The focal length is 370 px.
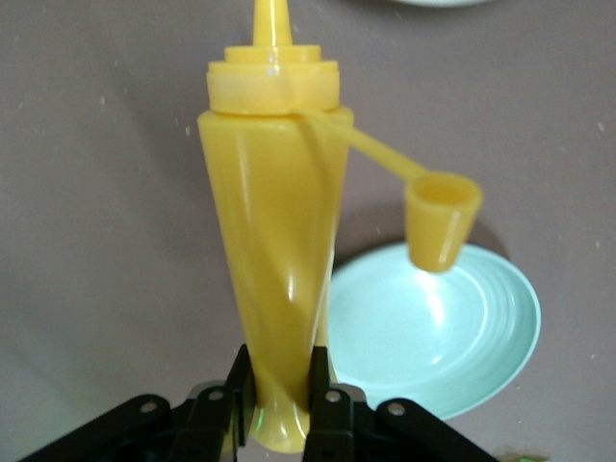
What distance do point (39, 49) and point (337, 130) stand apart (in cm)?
20.3

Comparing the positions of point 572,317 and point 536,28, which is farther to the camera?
point 572,317

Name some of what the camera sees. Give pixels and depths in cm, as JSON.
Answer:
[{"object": "yellow bottle", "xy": [274, 250], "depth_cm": 9.1}]

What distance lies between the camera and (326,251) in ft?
0.325

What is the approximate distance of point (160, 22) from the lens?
195 millimetres

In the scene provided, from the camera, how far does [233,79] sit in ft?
0.248

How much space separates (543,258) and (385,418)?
0.791ft

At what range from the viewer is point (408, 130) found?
0.230 meters

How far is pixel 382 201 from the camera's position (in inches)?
9.92

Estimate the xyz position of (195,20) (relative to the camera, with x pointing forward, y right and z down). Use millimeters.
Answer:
(195, -60, -112)

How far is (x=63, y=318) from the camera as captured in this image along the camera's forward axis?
0.943 ft

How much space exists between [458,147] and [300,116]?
0.189 meters

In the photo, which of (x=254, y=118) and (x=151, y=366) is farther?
(x=151, y=366)

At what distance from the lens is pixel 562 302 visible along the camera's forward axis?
30.8 cm

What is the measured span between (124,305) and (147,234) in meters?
0.069

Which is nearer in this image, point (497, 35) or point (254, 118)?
point (254, 118)

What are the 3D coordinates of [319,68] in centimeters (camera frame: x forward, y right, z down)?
(7.7, 0.2, -3.4)

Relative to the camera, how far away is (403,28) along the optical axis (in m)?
0.203
